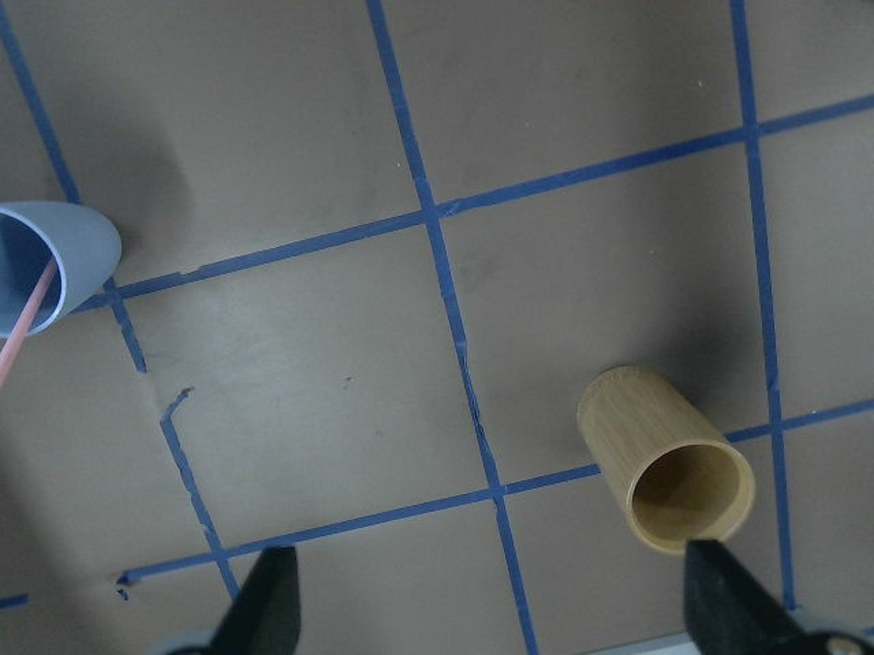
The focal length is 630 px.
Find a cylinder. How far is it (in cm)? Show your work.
Pixel: (680, 485)
Opposite edges: (587, 387), (728, 536)
Size in the image = √((728 − 587)² + (536 − 387)²) = 205 px
Real size ≈ 14.9 cm
Depth = focal length × real size ÷ size in the image = 630 × 14.9 ÷ 205 = 45.8 cm
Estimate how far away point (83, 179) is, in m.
0.45
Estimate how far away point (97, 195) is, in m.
0.46
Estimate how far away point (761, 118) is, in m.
0.45
